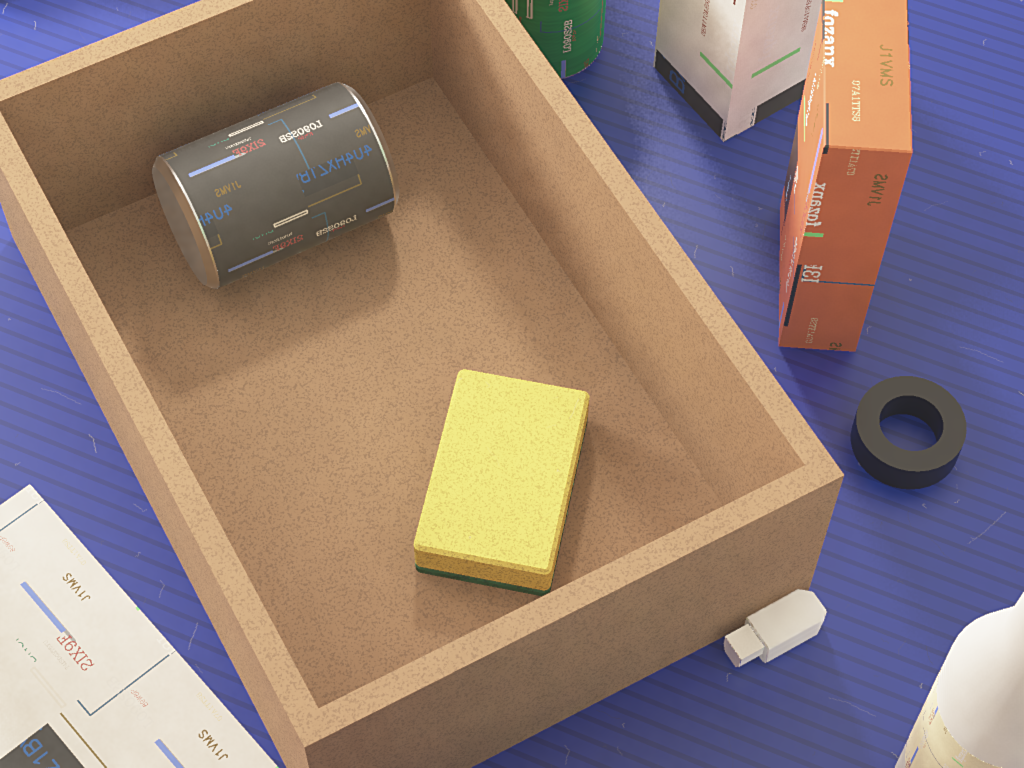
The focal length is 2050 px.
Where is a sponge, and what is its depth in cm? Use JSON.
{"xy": [502, 483], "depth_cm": 98.8}
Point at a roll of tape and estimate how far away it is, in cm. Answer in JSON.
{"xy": [920, 406], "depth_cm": 103.4}
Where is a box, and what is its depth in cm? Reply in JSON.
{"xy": [844, 172], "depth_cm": 93.4}
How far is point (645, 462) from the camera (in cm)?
102.6
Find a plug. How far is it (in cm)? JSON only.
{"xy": [776, 628], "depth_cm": 96.3}
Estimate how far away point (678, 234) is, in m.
1.101
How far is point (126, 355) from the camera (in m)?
0.918
